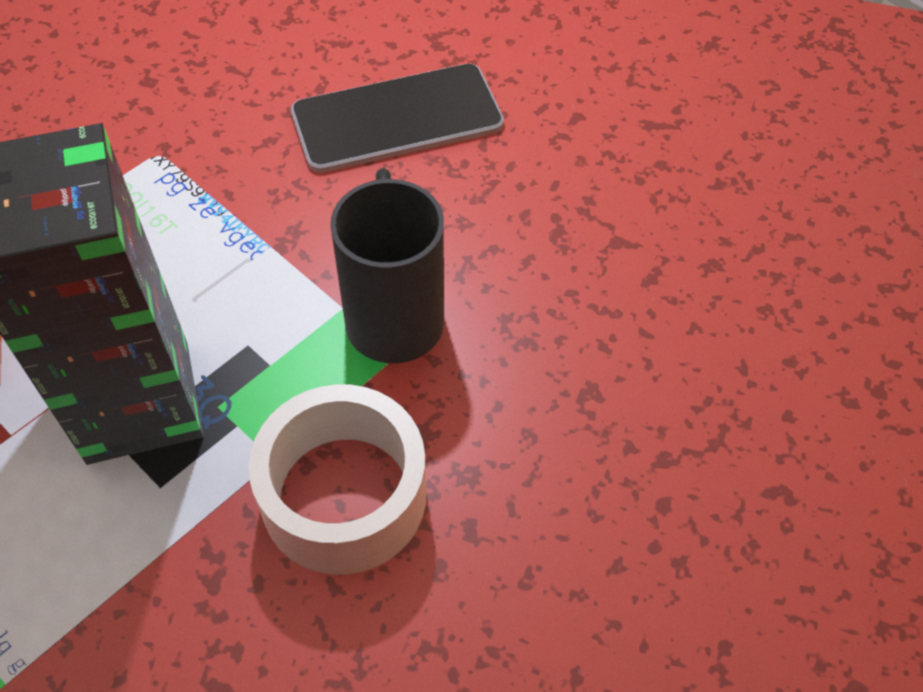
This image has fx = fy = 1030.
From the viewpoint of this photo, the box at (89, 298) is 499 millimeters away.
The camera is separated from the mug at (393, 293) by 601 millimeters.
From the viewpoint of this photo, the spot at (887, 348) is 678 millimeters away.
